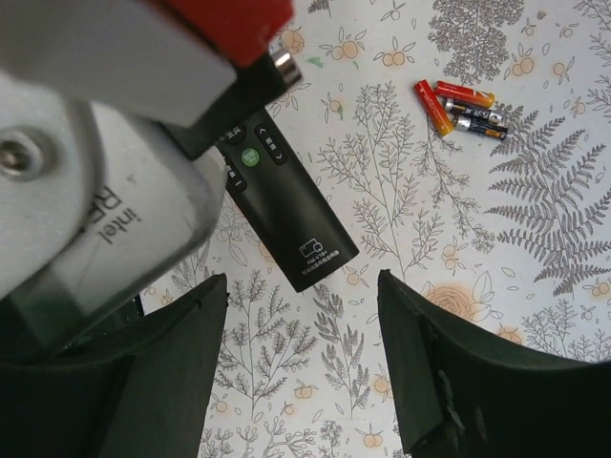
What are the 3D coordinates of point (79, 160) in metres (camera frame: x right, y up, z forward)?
(-0.025, 0.008, 0.041)

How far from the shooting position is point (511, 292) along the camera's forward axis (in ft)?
0.952

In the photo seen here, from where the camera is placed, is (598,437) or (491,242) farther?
(491,242)

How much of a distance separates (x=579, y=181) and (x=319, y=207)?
0.732 feet

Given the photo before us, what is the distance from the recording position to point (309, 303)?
11.54 inches

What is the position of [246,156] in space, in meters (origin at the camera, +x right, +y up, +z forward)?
(-0.029, 0.038, 0.186)

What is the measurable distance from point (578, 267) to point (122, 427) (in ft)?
1.083

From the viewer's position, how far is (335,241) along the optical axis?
7.61 inches

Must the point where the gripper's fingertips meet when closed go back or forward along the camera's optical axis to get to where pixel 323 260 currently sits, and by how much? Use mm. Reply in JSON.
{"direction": "forward", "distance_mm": 45}

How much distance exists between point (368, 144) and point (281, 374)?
7.57 inches

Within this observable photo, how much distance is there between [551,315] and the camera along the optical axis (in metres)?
0.291

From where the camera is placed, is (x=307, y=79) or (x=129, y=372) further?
(x=307, y=79)

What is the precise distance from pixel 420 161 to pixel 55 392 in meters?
0.274

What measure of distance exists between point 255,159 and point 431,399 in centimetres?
13.6

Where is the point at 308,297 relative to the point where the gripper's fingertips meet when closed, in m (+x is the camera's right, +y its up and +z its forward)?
(0.004, -0.031, 0.144)

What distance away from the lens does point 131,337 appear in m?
0.083

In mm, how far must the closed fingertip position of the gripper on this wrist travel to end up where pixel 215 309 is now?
37

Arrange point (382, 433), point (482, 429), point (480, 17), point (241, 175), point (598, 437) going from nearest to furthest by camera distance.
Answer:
point (598, 437) → point (482, 429) → point (241, 175) → point (480, 17) → point (382, 433)

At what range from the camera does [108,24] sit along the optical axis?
33mm

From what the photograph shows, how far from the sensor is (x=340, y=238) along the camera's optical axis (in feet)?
0.638

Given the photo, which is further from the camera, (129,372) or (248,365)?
(248,365)

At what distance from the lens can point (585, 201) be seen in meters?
0.284

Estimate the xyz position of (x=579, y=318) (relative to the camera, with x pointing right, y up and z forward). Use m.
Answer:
(0.214, -0.067, 0.291)

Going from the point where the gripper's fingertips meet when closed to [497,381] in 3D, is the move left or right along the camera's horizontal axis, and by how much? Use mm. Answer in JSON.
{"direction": "right", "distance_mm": 31}

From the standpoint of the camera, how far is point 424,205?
0.938ft

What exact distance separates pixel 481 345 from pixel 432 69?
0.254 metres

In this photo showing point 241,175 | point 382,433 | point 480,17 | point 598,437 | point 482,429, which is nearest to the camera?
point 598,437
